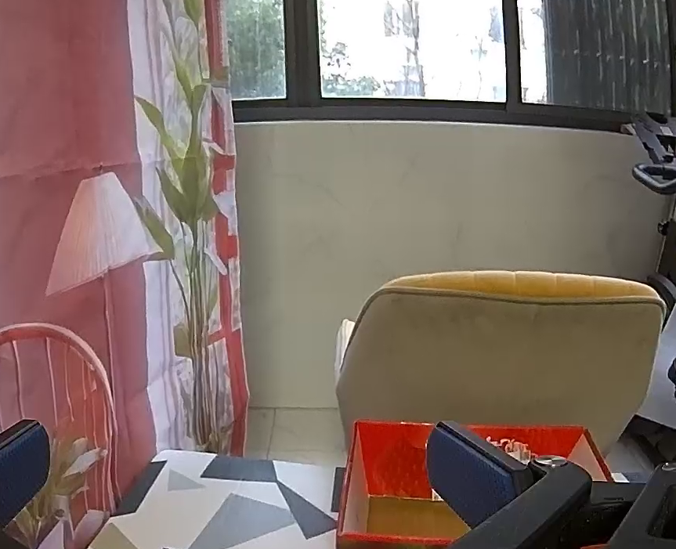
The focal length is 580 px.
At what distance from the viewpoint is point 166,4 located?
0.779 meters

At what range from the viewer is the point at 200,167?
0.945 meters

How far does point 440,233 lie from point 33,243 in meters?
1.542

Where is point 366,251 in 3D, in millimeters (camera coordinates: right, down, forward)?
(93, -74, 1929)

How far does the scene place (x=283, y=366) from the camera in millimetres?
2033

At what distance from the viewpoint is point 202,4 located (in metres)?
0.914

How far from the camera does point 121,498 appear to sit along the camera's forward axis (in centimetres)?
73.5

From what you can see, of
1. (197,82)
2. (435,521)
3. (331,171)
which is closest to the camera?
(435,521)

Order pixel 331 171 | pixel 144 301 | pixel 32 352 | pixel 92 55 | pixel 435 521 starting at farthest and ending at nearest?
pixel 331 171
pixel 144 301
pixel 435 521
pixel 92 55
pixel 32 352

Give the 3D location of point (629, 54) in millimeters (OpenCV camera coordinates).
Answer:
(1144, -826, 1932)

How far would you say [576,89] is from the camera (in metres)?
1.960

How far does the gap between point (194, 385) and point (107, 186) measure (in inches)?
16.87

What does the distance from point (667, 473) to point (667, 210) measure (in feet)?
6.882

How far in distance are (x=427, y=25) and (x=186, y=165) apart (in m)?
1.348

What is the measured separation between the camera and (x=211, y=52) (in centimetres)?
97.0

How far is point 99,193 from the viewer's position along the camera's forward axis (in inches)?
25.01

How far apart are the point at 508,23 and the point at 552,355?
61.96 inches

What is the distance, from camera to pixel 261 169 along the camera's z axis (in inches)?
73.14

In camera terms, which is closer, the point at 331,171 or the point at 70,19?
the point at 70,19

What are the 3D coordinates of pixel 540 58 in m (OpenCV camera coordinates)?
(0.753, -0.770, 1.935)

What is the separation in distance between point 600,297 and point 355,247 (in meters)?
1.306

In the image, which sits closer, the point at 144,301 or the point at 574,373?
the point at 574,373

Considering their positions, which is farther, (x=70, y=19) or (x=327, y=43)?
(x=327, y=43)
